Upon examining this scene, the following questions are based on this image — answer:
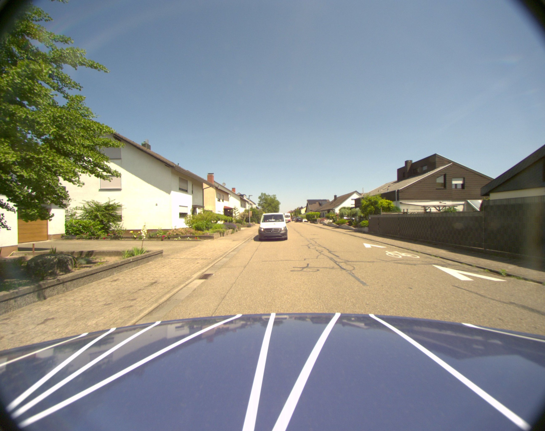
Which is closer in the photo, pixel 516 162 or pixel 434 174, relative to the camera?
pixel 516 162

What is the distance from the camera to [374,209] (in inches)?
648

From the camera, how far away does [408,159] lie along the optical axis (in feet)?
80.5

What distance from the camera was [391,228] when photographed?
513 inches

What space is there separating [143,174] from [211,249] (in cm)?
1220

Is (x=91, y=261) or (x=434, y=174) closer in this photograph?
(x=91, y=261)

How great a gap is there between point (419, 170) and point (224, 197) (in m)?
28.3

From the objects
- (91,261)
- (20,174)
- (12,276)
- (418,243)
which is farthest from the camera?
(418,243)

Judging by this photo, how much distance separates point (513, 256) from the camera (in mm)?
6144

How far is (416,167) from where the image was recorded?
24.4 meters

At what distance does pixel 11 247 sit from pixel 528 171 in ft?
82.7

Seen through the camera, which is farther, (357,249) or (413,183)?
(413,183)

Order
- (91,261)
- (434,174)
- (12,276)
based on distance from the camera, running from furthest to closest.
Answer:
(434,174), (91,261), (12,276)

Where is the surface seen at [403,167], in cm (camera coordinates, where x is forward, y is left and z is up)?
(2623, -1781, 682)

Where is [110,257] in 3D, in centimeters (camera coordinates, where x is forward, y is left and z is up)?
(712, 605, -149)

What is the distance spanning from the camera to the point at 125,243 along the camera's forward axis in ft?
40.4

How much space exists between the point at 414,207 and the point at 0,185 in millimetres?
25295

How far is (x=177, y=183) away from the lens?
17912 mm

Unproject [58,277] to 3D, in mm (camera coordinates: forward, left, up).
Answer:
(5132, 5766, -1614)

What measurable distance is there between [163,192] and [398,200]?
22960 millimetres

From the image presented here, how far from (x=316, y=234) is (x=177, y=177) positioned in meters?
13.7

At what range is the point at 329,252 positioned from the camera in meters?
8.16

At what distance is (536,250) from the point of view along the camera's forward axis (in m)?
5.65
